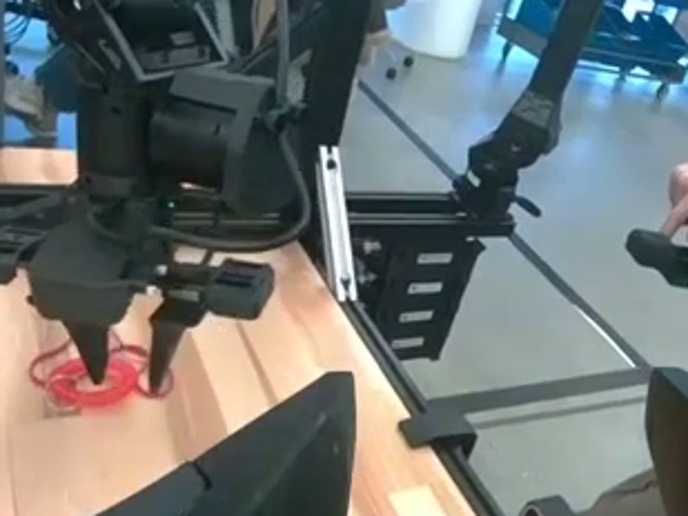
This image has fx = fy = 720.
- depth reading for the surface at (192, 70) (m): 0.41
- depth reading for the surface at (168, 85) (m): 0.41
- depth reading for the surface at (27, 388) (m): 0.52
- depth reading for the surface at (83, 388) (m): 0.53
